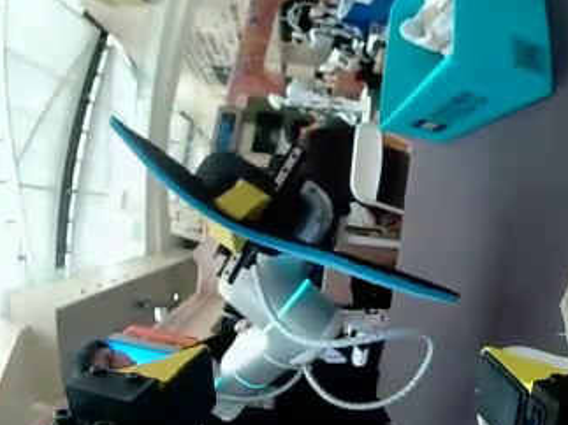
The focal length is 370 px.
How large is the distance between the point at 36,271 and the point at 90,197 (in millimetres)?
1957

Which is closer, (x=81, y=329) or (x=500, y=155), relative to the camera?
(x=500, y=155)

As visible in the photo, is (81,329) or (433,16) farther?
(81,329)

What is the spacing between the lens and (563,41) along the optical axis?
1.016 ft

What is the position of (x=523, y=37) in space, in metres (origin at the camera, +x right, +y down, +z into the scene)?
(0.272, -0.212, 0.334)

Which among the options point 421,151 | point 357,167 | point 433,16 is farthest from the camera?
point 357,167

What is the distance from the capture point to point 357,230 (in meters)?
2.563

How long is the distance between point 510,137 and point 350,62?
5.053 metres

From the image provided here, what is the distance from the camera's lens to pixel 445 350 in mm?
557

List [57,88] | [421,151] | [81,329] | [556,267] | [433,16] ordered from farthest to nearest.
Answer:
1. [57,88]
2. [81,329]
3. [421,151]
4. [433,16]
5. [556,267]

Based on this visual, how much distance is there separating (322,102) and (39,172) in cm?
542.0

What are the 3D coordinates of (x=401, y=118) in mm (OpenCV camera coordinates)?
(194, -160, 584)

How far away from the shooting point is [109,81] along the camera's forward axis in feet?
23.032

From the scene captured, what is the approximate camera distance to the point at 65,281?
6.034 metres

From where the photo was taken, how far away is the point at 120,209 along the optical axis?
286.87 inches

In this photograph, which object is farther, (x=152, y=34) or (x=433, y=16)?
(x=152, y=34)

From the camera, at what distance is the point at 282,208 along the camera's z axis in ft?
1.070

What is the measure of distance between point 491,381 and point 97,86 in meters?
8.439

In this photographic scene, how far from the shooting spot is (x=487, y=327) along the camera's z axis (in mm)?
437

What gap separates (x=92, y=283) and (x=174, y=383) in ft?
23.768

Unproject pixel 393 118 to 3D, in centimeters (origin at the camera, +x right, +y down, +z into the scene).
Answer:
(18.3, -16.3, 60.1)

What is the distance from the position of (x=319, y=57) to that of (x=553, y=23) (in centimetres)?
571.4

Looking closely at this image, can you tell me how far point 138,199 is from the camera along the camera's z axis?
7323mm
